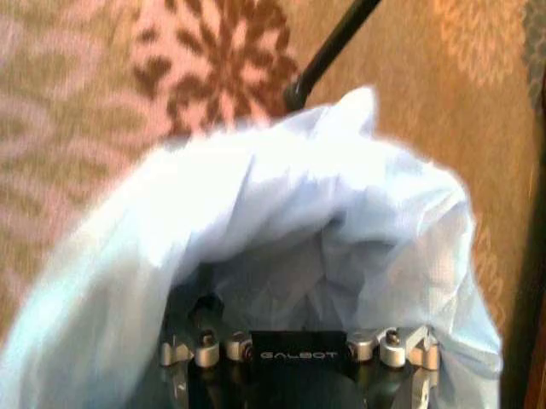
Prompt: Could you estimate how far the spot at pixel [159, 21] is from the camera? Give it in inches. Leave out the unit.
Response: 12.7

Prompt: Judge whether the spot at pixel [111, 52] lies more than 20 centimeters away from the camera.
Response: Yes.

